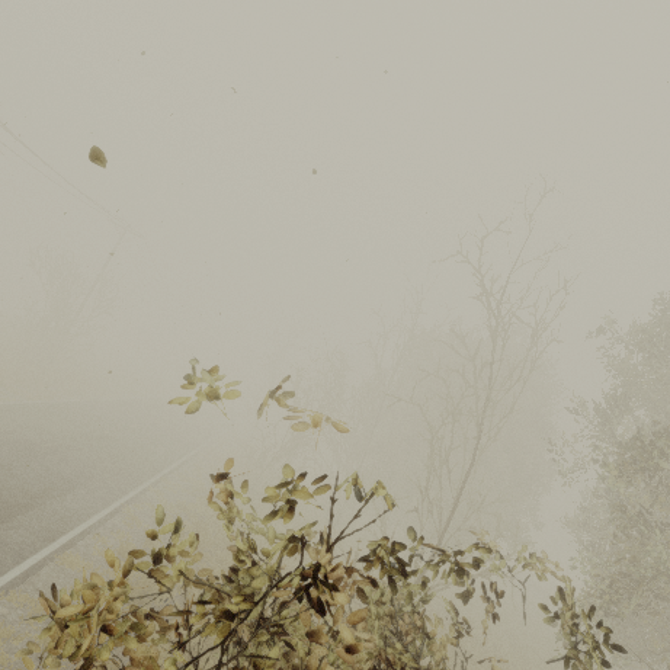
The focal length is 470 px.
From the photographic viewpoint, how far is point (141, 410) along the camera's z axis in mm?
33656

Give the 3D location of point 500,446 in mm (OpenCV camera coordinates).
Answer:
(10125, 6936, 27521)

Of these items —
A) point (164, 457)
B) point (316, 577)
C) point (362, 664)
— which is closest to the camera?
point (316, 577)

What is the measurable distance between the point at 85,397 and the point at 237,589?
30.4 metres

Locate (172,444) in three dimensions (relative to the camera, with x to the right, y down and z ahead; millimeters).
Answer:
(-9809, 6747, 27886)

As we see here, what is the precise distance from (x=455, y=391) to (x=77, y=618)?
28123mm

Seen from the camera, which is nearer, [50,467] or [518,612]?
[50,467]

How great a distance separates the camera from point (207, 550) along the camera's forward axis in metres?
15.5

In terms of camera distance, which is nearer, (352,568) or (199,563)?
(352,568)

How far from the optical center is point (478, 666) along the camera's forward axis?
16.1m

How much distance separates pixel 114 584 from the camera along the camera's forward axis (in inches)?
88.6

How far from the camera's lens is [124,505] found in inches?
616

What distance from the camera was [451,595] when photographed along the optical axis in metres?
24.5

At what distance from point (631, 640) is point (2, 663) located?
60.7ft

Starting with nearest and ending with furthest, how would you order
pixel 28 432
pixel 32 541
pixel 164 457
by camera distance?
1. pixel 32 541
2. pixel 28 432
3. pixel 164 457

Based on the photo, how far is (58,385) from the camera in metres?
29.7

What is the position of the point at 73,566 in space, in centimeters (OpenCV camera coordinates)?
(-619, 553, 1071)

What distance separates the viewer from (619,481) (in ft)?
32.3

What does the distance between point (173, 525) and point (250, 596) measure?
1149mm

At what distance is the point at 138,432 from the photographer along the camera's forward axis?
26.4m

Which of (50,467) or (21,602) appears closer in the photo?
(21,602)

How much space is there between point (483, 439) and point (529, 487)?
3.74m
